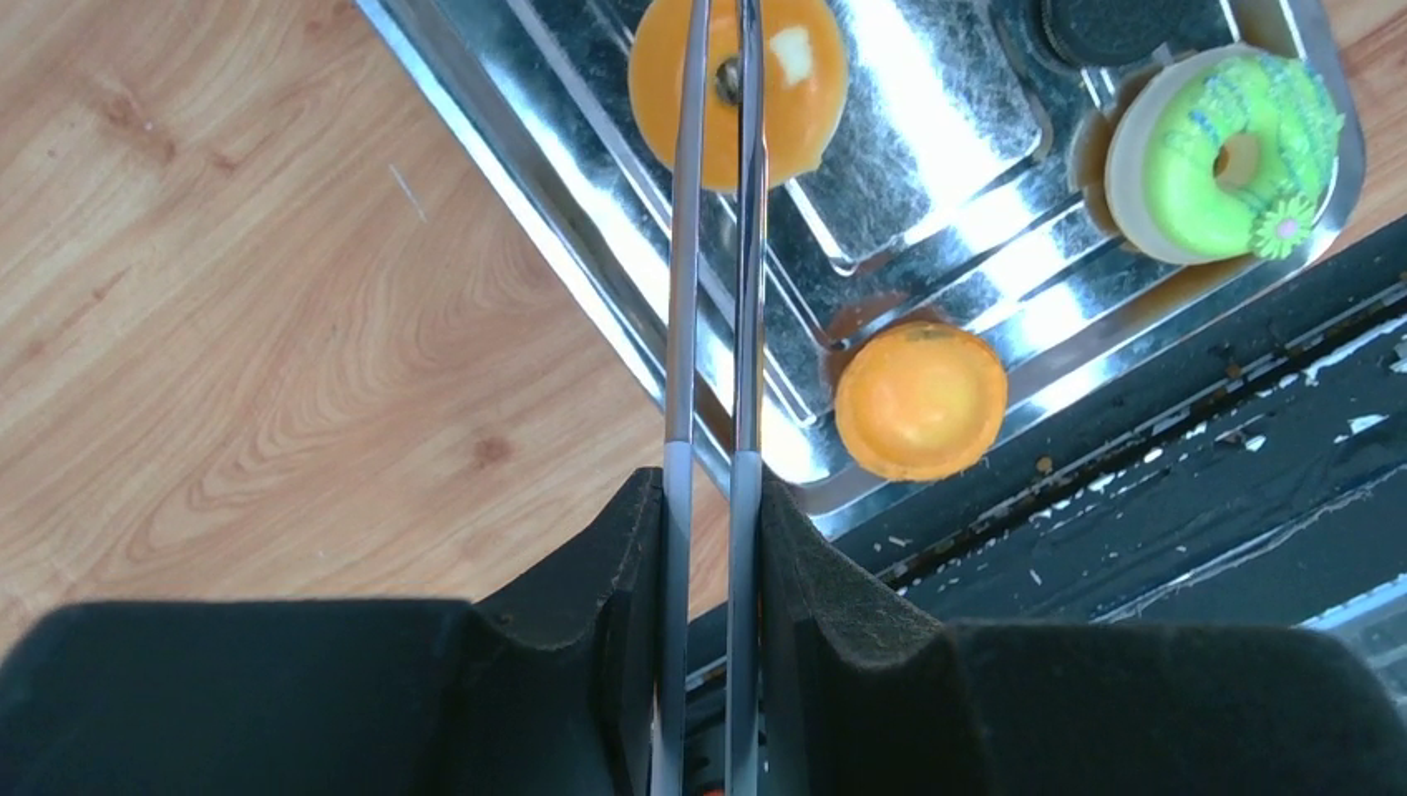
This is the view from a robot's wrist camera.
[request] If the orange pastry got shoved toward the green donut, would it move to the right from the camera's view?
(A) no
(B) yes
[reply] (B) yes
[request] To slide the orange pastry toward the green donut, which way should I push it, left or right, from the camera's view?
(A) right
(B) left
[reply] (A) right
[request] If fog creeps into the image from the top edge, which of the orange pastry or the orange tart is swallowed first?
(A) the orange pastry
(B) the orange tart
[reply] (B) the orange tart
